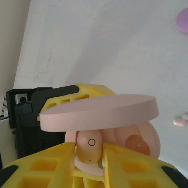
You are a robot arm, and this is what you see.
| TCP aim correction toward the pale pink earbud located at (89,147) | right: 0 mm / up: 7 mm |
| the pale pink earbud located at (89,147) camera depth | 87 mm |
